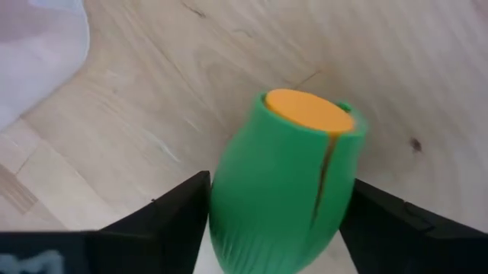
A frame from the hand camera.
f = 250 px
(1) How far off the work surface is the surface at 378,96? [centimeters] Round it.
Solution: 0 cm
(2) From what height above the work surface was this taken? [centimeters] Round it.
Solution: 10 cm
